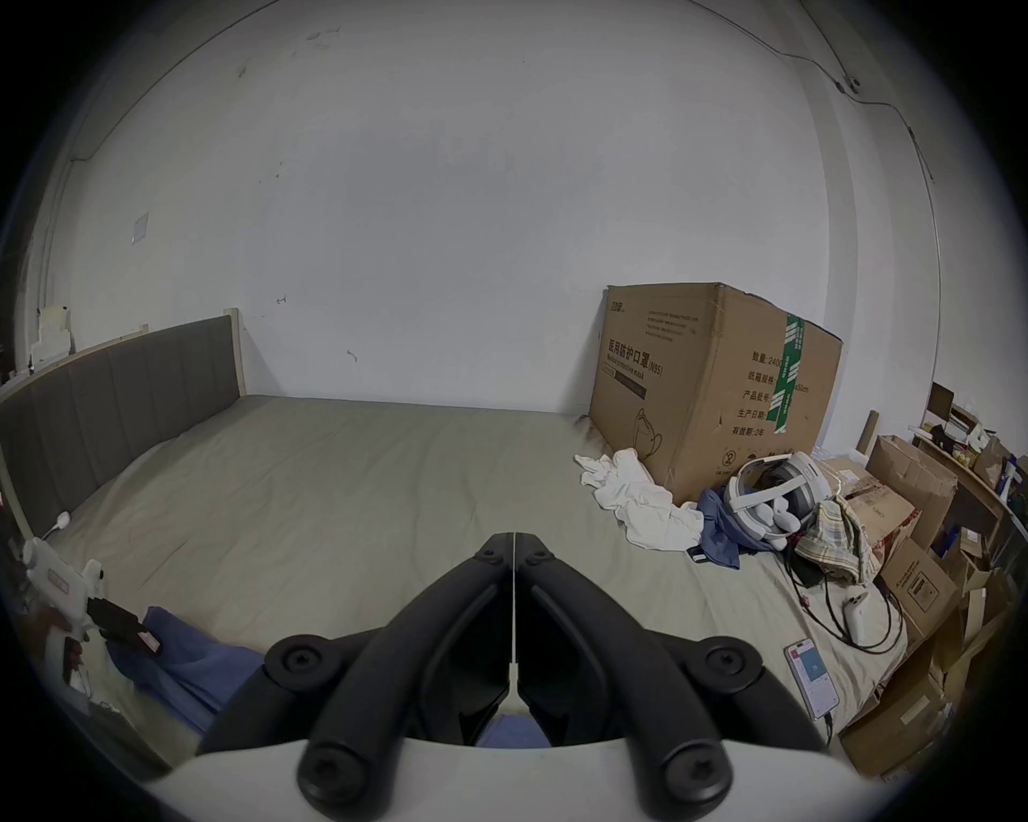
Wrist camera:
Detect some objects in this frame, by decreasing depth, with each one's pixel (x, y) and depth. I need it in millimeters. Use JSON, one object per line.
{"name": "white cloth", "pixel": [650, 518], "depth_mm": 524}
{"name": "large cardboard box", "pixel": [703, 381], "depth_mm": 506}
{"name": "blue cloth", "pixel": [723, 539], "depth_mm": 482}

